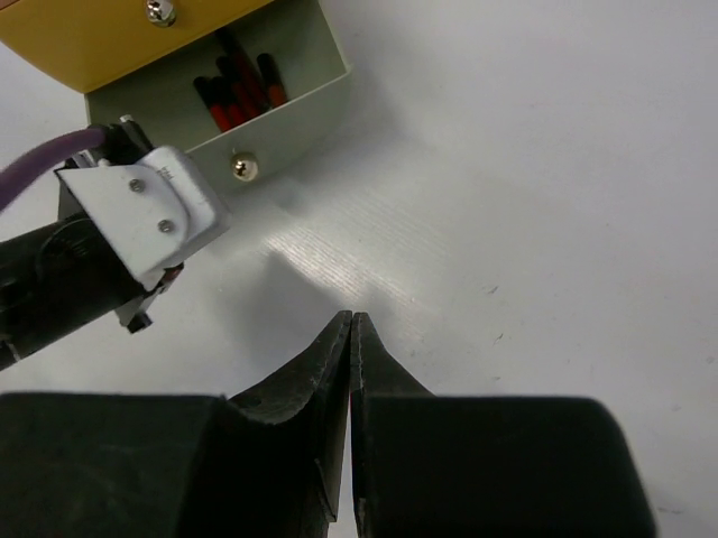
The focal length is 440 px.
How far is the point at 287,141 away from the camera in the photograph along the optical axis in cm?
35.2

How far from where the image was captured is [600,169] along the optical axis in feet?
1.105

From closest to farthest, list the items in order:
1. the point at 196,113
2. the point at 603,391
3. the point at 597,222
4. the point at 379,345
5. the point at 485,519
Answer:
the point at 485,519
the point at 379,345
the point at 603,391
the point at 597,222
the point at 196,113

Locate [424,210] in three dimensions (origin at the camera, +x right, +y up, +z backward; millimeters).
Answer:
(46, 46, -365)

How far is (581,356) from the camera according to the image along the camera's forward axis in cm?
31.1

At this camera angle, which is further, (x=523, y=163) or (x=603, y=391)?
(x=523, y=163)

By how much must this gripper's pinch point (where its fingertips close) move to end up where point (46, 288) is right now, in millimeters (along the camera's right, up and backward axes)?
(-144, 8, -53)

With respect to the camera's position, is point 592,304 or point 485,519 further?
point 592,304

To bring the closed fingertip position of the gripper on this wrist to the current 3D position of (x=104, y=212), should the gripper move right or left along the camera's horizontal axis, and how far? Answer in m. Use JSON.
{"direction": "left", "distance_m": 0.102}

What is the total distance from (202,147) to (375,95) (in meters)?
0.165

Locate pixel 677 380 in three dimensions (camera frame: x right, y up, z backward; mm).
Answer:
(207, -77, -293)

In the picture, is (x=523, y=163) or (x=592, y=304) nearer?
(x=592, y=304)

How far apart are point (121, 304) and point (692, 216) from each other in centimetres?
37.6

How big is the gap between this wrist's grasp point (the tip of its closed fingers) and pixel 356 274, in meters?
0.218

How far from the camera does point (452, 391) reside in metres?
0.327

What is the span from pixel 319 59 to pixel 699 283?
1.065 feet

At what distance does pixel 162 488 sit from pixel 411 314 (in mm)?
322

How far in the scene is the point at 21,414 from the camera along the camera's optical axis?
34 mm

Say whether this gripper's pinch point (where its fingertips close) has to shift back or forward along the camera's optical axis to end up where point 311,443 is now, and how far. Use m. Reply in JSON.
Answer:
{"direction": "back", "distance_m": 0.096}

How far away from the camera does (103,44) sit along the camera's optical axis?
1.061ft

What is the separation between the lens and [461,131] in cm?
37.2

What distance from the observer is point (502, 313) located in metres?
0.331

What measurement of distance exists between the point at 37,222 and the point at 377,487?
57.1cm

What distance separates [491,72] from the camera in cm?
37.8

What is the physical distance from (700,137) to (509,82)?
14.9 cm

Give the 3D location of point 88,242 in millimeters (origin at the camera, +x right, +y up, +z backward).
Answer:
(-132, 11, -205)

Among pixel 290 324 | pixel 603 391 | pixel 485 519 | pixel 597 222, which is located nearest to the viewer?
pixel 485 519
